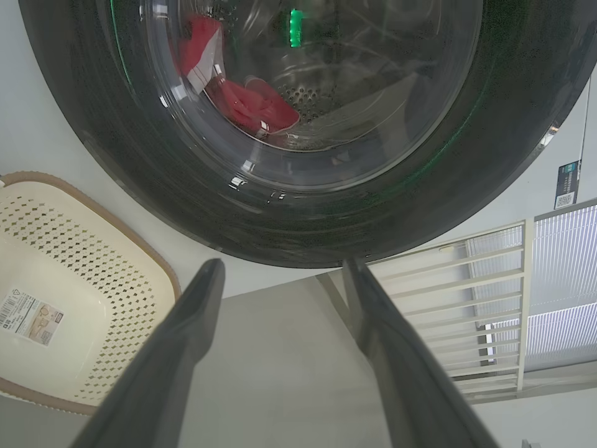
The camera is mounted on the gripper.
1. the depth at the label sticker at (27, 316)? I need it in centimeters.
39.6
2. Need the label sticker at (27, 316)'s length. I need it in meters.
0.077
